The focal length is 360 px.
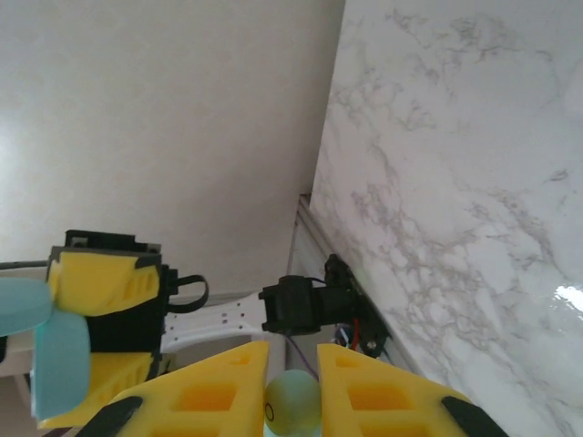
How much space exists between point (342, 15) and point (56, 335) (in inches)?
27.73

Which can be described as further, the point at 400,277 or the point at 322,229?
the point at 322,229

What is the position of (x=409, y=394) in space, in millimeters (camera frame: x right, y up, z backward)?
(22, -32, -66)

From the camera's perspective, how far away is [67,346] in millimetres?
136

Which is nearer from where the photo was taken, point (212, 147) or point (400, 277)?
point (400, 277)

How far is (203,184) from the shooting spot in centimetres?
74.6

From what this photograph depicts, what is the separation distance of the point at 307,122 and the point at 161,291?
1.899 ft

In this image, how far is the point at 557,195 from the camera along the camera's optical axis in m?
0.275

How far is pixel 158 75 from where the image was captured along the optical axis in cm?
61.9

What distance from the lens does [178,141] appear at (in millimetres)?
686

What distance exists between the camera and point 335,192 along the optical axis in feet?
2.157

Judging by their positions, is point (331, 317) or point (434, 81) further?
point (331, 317)

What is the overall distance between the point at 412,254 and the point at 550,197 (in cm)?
18.7

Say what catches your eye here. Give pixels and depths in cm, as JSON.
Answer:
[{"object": "teal earbud", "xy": [291, 407], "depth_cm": 8.3}]

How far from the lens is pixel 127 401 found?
0.061m

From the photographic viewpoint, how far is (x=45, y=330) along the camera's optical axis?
0.135 metres

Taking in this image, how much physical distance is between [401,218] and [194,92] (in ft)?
1.425

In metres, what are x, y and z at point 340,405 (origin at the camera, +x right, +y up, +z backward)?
(0.008, -0.031, -0.061)
